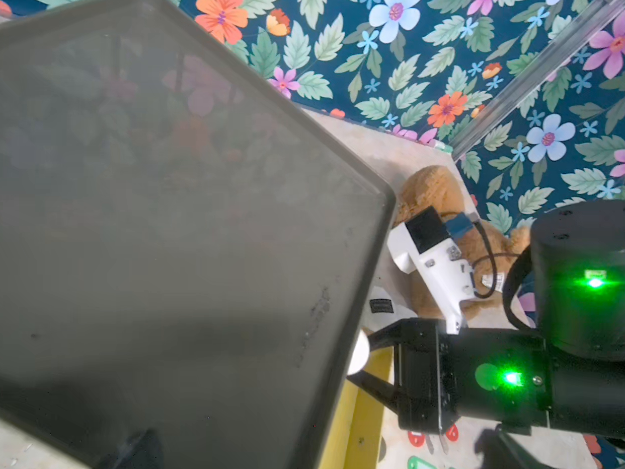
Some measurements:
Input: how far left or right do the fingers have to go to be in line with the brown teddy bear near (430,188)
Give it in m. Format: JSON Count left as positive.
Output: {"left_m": -0.151}
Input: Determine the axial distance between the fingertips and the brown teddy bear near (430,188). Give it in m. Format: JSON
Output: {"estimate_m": 0.414}
